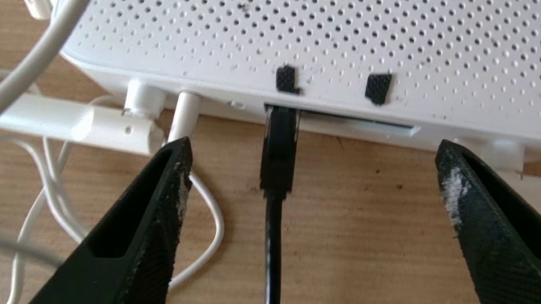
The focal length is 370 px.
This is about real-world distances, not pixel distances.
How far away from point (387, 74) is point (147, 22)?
0.297ft

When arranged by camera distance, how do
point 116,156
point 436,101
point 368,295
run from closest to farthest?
point 436,101, point 368,295, point 116,156

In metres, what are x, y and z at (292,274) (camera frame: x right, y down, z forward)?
(0.010, 0.052, 0.152)

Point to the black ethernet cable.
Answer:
(278, 151)

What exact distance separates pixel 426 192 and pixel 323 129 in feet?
0.178

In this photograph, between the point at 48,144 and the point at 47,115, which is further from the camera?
the point at 48,144

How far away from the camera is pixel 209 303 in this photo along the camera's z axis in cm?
15.3

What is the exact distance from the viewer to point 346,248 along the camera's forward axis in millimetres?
154

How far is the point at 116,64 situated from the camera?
13.8 cm

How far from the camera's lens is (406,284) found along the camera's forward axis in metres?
0.149

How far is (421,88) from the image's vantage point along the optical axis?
12.8 centimetres

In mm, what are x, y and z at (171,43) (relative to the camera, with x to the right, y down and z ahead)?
(-36, -40, 138)

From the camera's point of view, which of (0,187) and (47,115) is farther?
(0,187)

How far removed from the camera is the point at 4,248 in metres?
0.165

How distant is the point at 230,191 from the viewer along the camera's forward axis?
6.47 inches

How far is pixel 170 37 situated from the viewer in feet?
0.457

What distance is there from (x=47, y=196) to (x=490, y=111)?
18.3cm
